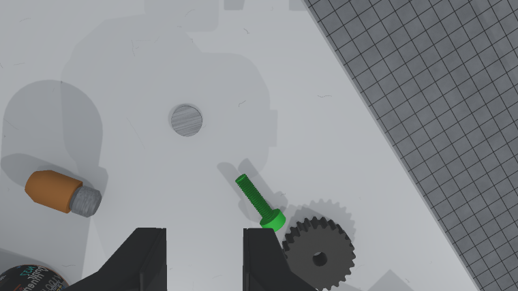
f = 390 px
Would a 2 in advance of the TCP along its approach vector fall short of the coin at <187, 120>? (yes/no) Yes.
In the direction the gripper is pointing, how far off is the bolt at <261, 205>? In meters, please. ~0.107 m.
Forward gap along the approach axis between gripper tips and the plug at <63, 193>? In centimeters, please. ~9.7 cm.
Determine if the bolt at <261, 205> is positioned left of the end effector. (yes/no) No.
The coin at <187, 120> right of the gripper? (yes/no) No.
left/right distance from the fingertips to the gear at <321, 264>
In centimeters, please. Right 6.2 cm.
